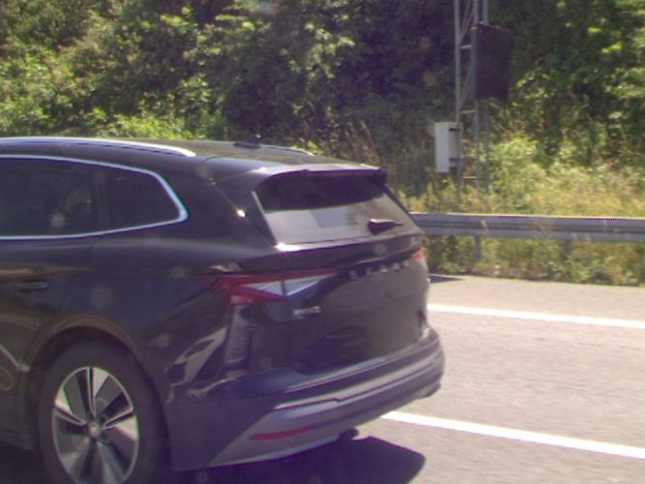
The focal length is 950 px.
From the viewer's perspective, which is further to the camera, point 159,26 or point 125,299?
point 159,26

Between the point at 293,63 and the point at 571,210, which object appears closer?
the point at 571,210

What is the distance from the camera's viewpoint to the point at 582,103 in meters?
18.0

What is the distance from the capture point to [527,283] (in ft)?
40.1

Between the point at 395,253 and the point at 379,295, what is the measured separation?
26 cm

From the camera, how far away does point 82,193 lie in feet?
14.6

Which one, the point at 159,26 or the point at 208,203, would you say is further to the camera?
the point at 159,26

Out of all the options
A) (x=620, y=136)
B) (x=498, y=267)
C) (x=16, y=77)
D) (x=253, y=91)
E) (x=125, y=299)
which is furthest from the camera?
(x=16, y=77)

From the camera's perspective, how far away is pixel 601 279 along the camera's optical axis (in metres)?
12.1

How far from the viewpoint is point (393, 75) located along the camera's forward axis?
20.0 meters

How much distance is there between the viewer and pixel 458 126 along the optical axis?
15.1 meters

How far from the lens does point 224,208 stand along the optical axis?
3.98 metres

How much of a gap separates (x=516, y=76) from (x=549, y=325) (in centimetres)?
1041

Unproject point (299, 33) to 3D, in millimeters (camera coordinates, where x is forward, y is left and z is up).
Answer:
(20164, 493, 4307)

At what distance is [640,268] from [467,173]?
206 inches

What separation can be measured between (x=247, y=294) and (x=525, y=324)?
555cm

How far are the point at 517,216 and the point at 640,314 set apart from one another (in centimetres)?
405

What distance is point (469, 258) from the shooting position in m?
13.6

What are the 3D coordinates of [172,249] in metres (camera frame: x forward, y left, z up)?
(3.99, 0.62, -0.02)

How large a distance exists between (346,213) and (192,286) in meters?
0.81

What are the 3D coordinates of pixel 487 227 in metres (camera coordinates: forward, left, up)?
(13.28, -2.32, 0.19)

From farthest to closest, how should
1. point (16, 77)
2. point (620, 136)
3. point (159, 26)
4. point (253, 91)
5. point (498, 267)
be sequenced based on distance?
1. point (16, 77)
2. point (159, 26)
3. point (253, 91)
4. point (620, 136)
5. point (498, 267)

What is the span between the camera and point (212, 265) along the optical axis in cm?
392
